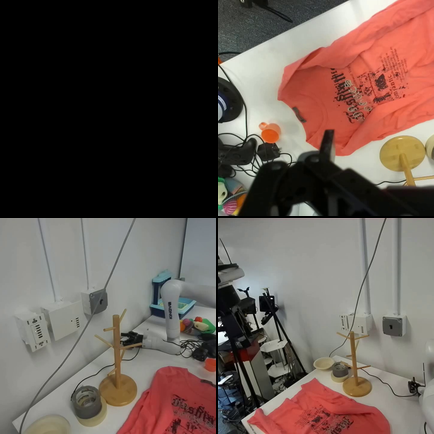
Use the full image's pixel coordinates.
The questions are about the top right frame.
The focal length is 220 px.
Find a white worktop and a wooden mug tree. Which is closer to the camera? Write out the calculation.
White worktop: pixel (290, 48), depth ≈ 61.8 cm
Wooden mug tree: pixel (402, 150), depth ≈ 78.9 cm
Compare the depths: 61.8 < 78.9
Closer to the camera: white worktop
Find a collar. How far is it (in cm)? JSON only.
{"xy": [321, 112], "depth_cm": 71.2}
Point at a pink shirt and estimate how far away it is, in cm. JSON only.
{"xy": [373, 79], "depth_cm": 66.4}
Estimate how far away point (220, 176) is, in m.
0.814
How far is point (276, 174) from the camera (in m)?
0.101
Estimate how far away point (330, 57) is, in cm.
59.0
